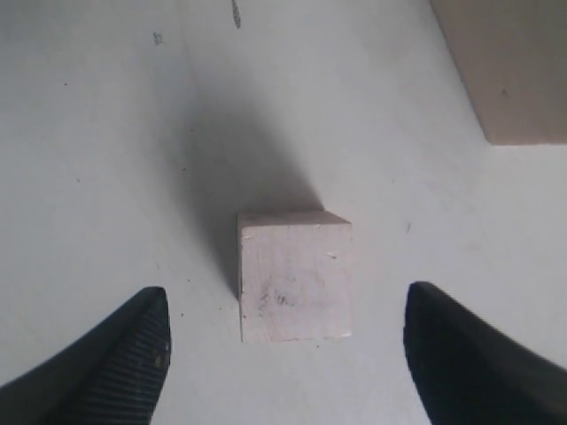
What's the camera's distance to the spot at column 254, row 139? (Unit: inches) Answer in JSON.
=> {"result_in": 7.1}
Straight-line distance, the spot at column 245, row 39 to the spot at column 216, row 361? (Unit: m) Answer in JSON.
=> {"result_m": 0.135}
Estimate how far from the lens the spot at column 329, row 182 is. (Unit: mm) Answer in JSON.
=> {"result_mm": 186}
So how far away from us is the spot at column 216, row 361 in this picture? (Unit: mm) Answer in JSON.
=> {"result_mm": 188}
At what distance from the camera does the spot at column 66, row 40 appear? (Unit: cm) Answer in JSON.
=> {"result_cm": 16.7}
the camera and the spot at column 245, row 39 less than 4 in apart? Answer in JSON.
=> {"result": false}
